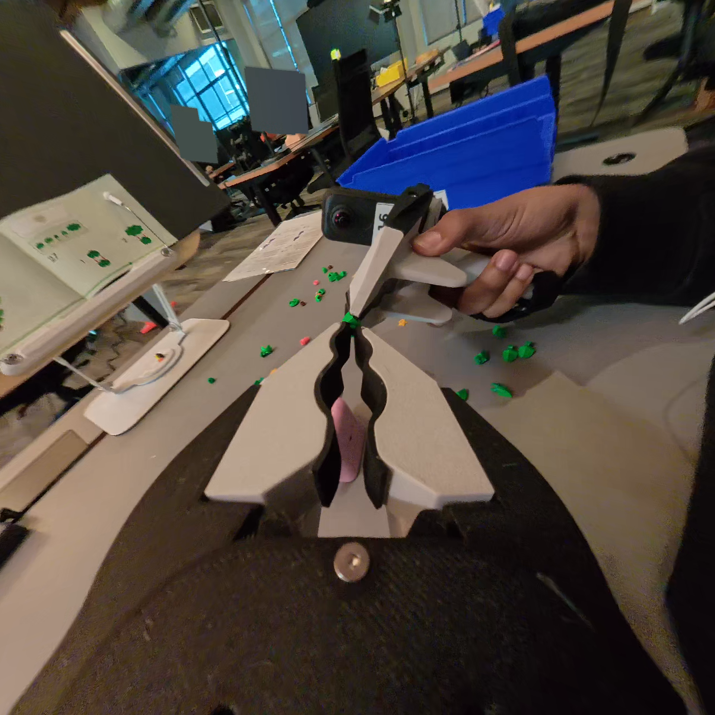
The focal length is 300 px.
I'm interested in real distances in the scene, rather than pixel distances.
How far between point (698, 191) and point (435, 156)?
28.5 centimetres

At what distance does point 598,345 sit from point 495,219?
128mm

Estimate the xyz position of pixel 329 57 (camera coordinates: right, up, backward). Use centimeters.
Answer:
(-45.8, 488.8, -488.8)

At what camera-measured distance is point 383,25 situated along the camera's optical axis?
4297mm

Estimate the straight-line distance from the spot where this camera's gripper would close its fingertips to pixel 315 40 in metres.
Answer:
6.877

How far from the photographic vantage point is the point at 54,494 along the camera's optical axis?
0.355 m

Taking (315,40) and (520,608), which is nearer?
(520,608)

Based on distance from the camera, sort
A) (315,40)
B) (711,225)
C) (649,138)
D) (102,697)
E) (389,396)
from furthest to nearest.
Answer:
(315,40)
(649,138)
(711,225)
(389,396)
(102,697)

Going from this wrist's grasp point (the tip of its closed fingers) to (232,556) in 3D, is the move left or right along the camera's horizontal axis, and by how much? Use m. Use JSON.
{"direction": "left", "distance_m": 0.021}

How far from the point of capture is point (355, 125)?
78.26 inches

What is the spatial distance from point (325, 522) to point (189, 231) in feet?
1.368

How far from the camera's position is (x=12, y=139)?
328 mm

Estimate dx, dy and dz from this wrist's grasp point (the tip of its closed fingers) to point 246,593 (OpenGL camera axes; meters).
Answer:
(-0.017, -0.051, 0.106)

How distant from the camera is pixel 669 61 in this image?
234.2 cm

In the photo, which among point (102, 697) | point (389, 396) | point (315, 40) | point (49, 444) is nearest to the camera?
point (102, 697)

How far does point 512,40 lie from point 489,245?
1.521 m

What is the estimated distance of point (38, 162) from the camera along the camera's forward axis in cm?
33.7

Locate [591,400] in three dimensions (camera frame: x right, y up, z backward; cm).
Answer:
(15.8, -2.9, -20.2)

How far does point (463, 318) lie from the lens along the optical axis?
305mm

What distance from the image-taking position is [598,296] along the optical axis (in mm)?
267

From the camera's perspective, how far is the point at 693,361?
0.639 feet

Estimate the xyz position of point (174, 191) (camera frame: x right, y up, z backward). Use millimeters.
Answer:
(-253, 230, -414)

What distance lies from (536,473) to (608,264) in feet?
0.723

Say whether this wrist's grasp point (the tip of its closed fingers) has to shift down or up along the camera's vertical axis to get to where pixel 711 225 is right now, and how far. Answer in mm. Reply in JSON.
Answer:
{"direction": "up", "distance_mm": 72}

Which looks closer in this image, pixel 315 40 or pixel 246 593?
pixel 246 593

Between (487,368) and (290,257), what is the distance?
0.487m

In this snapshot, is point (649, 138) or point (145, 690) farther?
point (649, 138)
